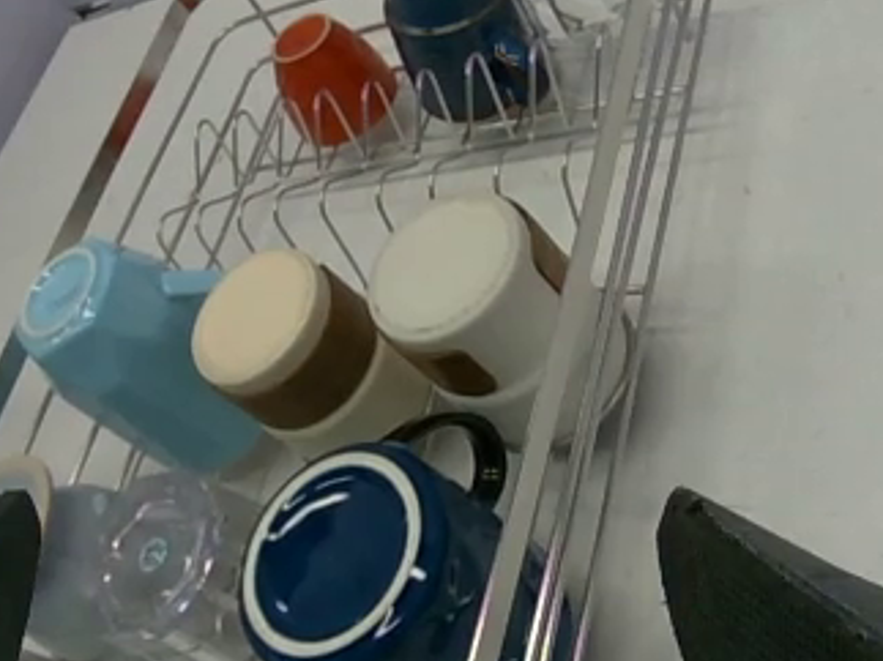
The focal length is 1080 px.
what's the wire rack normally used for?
drying and holding dishes
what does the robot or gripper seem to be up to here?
it seems to be picking up or placing cups at a dish rack, though it isn't clear which.
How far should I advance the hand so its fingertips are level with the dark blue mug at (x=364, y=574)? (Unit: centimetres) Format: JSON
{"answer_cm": 7.3}
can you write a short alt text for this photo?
several cups and mugs sit upside down in a metal wire rack on a white surface.
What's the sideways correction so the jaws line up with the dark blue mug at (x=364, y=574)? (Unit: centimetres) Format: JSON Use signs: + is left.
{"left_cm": -0.5}
